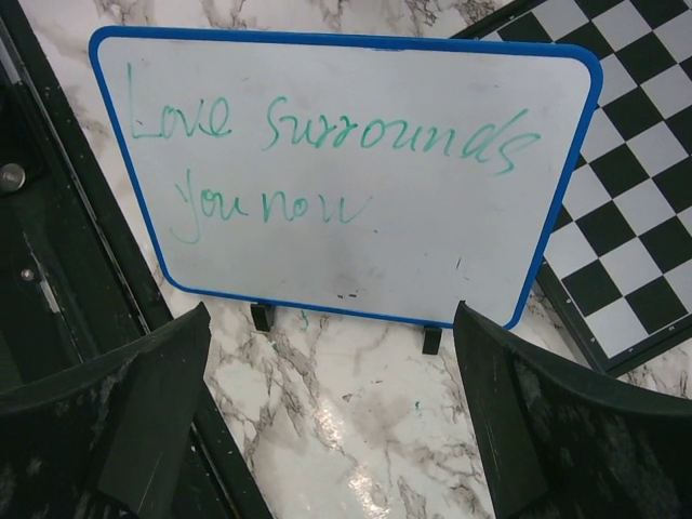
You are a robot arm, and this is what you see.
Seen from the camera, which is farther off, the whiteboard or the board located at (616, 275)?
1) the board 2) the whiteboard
1)
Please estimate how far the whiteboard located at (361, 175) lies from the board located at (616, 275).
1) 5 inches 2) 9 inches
2)
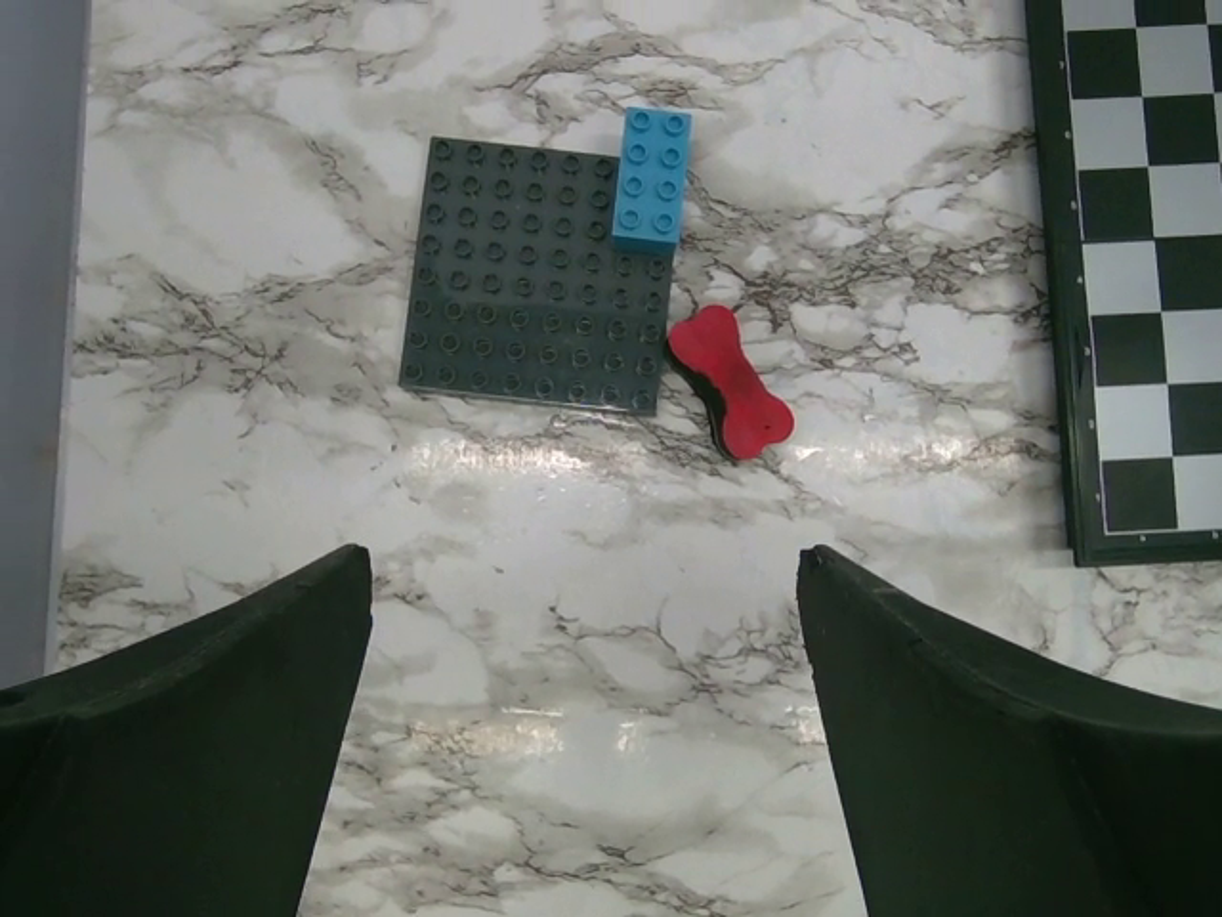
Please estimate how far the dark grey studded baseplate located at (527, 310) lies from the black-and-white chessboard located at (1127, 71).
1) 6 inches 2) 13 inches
2)
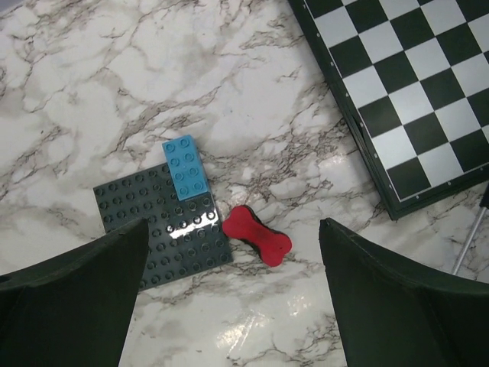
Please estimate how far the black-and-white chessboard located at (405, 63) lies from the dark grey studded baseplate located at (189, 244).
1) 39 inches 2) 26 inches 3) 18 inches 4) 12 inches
4)
